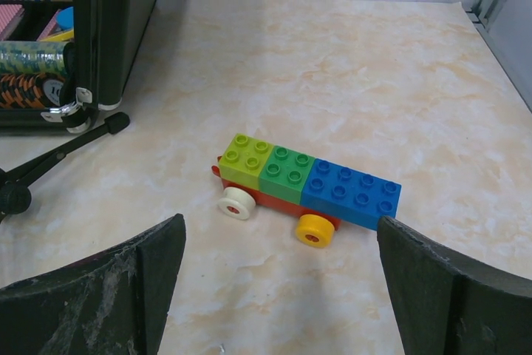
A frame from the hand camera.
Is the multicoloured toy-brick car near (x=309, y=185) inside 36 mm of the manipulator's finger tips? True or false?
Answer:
false
